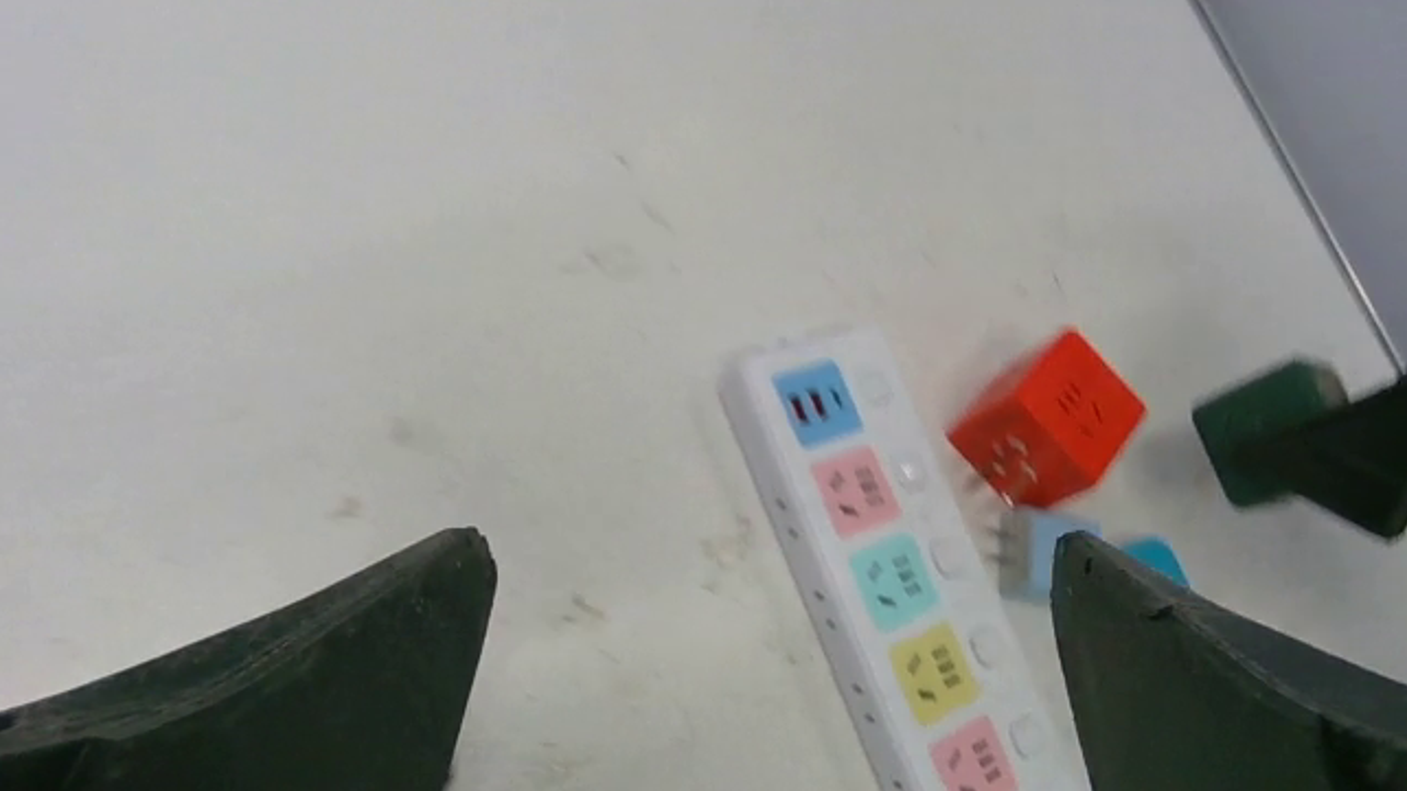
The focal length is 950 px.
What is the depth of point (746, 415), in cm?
41.5
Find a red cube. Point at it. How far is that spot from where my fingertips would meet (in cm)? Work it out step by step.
Where the fingertips would meet: pixel (766, 547), depth ≈ 14.9 cm
Red cube: pixel (1039, 437), depth ≈ 43.5 cm
Forward = object depth − fingertip depth = 43.5 − 14.9 = 28.6 cm
Right of the fingertips ≈ 11.5 cm
Down from the fingertips ≈ -1.8 cm
Total distance = √(forward² + right² + down²) = √(28.6² + 11.5² + (-1.8)²) = 30.9 cm
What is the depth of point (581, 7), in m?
0.474
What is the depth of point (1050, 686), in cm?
45.6
